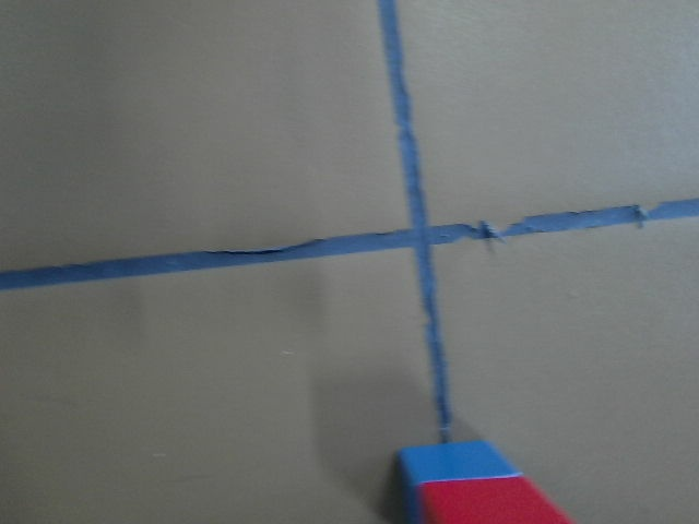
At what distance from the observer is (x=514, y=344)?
284mm

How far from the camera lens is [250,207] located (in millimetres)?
277

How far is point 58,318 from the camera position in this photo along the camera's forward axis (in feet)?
0.887

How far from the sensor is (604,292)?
11.33 inches

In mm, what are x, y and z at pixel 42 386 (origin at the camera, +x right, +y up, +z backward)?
(-164, -65, -269)

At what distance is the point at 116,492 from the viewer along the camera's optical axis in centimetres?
27.0

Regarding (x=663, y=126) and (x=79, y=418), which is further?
(x=663, y=126)

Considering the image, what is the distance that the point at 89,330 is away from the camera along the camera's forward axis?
0.271 metres

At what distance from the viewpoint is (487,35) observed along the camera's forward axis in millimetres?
287

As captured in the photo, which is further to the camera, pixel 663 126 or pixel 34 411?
pixel 663 126

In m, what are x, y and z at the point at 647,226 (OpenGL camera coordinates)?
(0.170, 0.022, -0.290)

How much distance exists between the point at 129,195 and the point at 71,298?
0.206 feet

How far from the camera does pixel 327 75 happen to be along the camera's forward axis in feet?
0.922

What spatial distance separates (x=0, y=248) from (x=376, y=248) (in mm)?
201

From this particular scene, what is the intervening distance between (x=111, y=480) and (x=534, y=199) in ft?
0.909

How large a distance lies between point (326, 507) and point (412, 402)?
7.4cm

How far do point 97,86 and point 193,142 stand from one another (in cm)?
6.0

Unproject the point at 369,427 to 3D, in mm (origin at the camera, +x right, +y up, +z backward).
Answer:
(11, -89, -279)

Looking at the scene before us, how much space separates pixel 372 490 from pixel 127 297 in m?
0.170

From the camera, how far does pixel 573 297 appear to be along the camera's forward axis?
287mm
